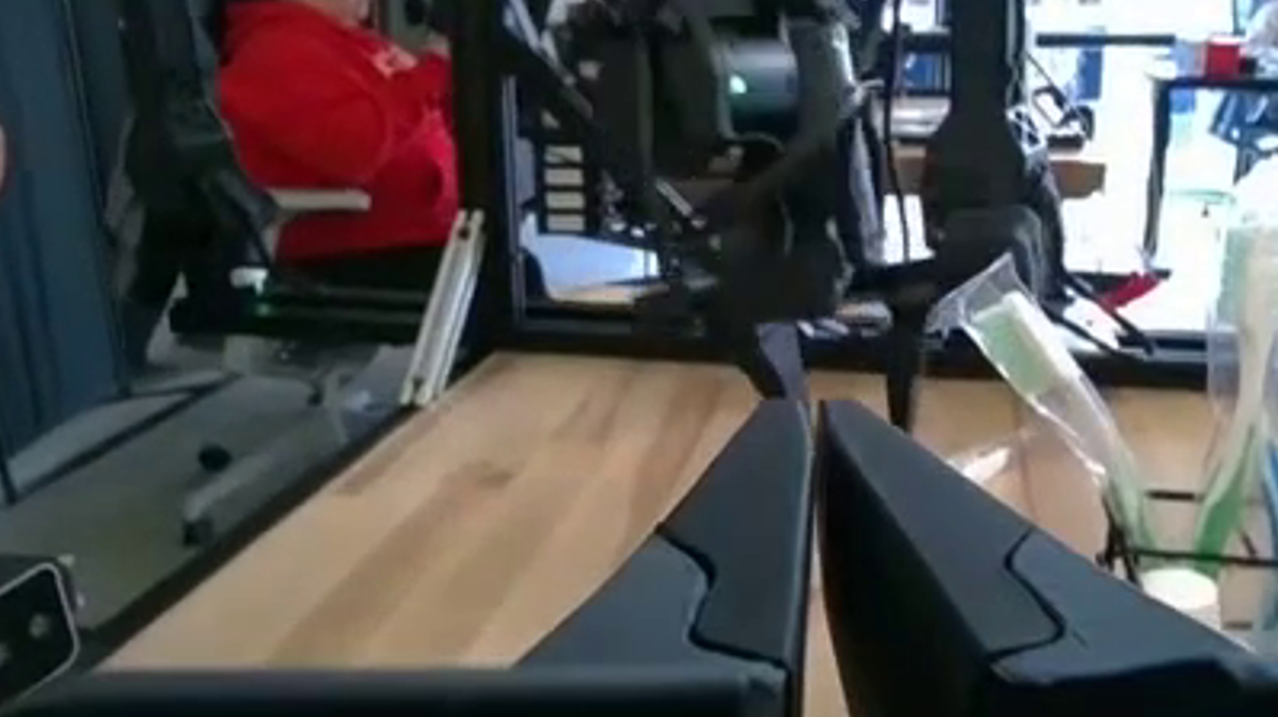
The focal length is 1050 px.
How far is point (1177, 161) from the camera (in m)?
3.76
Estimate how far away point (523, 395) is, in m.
0.68
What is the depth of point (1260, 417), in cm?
28.6
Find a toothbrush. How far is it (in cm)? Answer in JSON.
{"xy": [1257, 248], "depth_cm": 28.1}
